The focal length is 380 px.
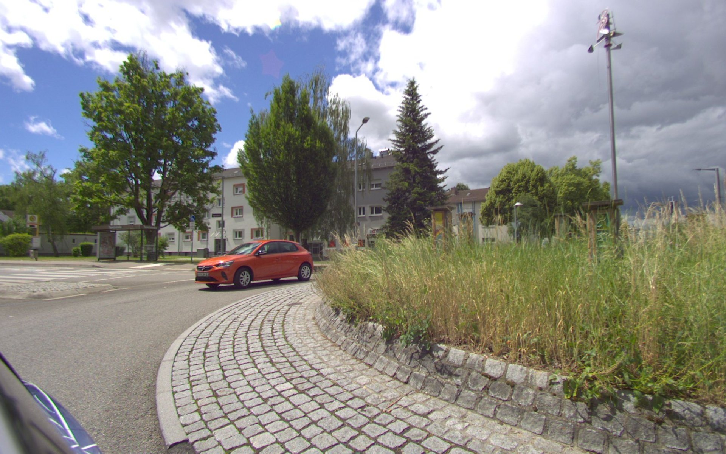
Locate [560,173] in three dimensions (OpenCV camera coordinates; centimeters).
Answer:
(3484, -866, 6476)

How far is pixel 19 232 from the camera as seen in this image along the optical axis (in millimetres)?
39257

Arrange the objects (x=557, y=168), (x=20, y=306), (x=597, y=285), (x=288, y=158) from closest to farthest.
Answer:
(x=597, y=285) < (x=20, y=306) < (x=288, y=158) < (x=557, y=168)

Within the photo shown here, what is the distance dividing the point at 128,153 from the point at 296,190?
15.9 m

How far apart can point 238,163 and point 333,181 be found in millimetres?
5222

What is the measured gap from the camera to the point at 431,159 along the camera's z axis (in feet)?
106

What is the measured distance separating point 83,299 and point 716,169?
5140cm

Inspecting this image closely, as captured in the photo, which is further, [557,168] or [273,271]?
[557,168]

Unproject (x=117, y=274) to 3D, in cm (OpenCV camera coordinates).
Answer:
(-1234, 243, 1936)

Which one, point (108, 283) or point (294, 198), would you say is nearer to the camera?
point (108, 283)

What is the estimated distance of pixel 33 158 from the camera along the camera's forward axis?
140 ft

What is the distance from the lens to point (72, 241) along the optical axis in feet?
177

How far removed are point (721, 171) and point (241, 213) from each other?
5157cm

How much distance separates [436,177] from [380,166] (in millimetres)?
8758

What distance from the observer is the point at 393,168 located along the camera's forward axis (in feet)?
129

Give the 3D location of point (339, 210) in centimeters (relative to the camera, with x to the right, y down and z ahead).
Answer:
(-150, -125, 3233)

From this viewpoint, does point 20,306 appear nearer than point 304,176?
Yes

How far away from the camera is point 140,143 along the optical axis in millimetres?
30080

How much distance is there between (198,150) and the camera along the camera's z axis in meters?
31.2

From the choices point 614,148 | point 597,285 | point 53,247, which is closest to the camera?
point 597,285

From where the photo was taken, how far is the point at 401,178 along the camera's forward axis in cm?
3324

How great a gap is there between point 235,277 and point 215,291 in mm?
914

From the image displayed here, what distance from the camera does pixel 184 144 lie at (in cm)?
2903
